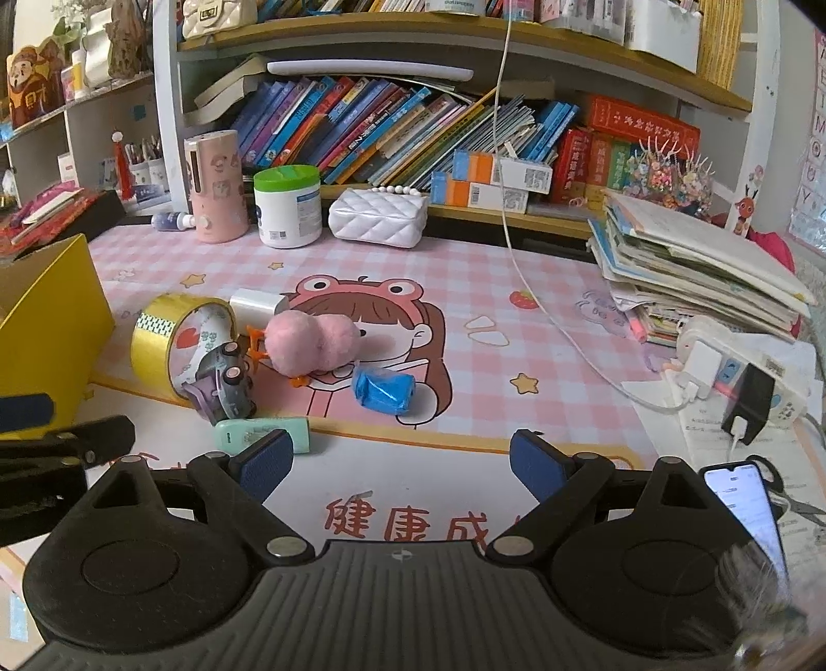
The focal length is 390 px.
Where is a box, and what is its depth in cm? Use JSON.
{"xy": [471, 166], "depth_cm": 51.4}
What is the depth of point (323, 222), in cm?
56.0
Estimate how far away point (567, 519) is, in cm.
6.3
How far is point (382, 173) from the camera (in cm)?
59.7
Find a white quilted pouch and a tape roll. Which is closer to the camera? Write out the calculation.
White quilted pouch: at (382, 218), depth ~ 47.9 cm
Tape roll: at (159, 324), depth ~ 24.2 cm
Compare the depths: 24.2 < 47.9
Answer: tape roll
